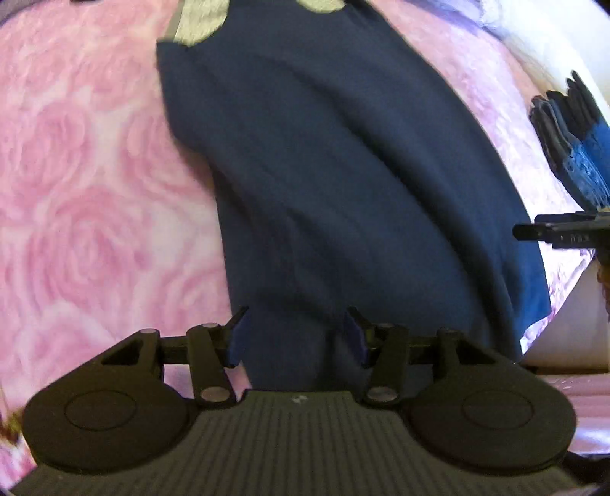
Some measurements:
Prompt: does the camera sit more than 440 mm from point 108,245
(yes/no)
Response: no

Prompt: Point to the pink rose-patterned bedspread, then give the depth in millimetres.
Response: 76,190, 212 mm

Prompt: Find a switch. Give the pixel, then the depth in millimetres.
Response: switch not found

